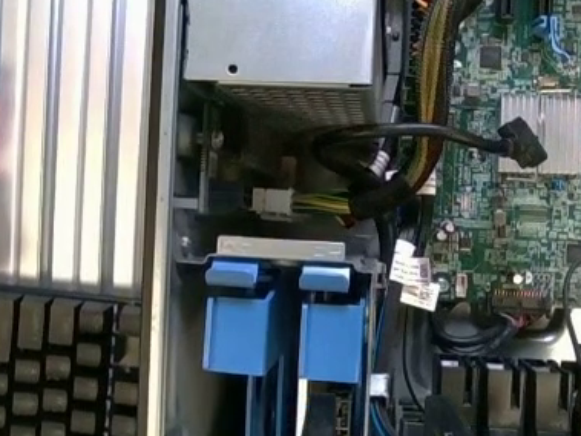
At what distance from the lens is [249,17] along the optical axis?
0.653 feet

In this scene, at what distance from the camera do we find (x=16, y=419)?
35.6cm

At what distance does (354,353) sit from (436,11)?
0.146m

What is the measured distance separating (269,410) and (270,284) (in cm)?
6.1

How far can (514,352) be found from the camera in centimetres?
32.8

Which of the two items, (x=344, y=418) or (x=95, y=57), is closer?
(x=344, y=418)

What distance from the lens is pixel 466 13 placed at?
0.265m

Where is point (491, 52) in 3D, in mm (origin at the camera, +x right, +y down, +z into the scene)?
(109, -89, 323)

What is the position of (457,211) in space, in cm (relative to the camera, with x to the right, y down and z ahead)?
(9.2, -0.4, 32.6)

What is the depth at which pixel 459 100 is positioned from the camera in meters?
0.328

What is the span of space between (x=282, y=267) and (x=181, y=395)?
2.25 inches

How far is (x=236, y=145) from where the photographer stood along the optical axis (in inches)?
9.43

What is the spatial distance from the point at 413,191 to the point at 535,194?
0.317ft

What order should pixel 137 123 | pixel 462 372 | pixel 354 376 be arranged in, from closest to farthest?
pixel 354 376, pixel 462 372, pixel 137 123

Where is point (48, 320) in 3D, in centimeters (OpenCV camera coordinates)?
(-13.9, 5.9, 35.6)

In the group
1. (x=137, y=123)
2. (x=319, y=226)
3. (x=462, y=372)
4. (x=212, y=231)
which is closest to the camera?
(x=212, y=231)

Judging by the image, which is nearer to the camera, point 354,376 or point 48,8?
point 354,376

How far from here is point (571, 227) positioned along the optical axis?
0.316m

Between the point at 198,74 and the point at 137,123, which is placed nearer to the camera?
the point at 198,74

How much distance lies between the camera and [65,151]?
389mm

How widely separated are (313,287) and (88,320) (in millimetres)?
193

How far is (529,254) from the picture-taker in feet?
1.047

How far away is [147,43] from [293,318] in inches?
8.93
